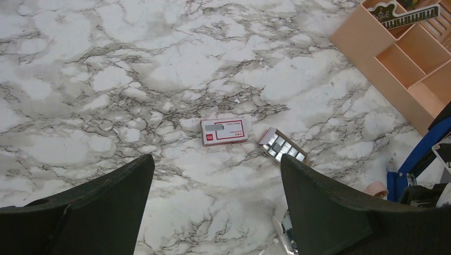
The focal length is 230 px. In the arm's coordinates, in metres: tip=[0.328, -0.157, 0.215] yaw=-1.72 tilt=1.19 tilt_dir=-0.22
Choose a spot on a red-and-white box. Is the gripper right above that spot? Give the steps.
Red-and-white box: at (224, 131)
Where the gripper would land: (198, 184)
Error right in the picture ≈ 0.036 m
Error up in the picture ≈ 0.076 m
Picture right, in the arm's axes = (cos(yaw), sin(yaw)) = (cos(-1.72), sin(-1.72)) = (-0.149, -0.989)
Picture up, in the arm's axes = (-sin(yaw), cos(yaw)) = (0.989, -0.149)
Move = error right × picture right + error up × picture up = 0.036 × (-0.149, -0.989) + 0.076 × (0.989, -0.149) = (0.070, -0.047) m
New position = tip + move = (0.328, -0.157) + (0.070, -0.047) = (0.398, -0.204) m
Length of the move = √(0.070² + (-0.047)²) = 0.084 m
Lined up (within 0.02 m)? 0.084 ≥ 0.02, so no
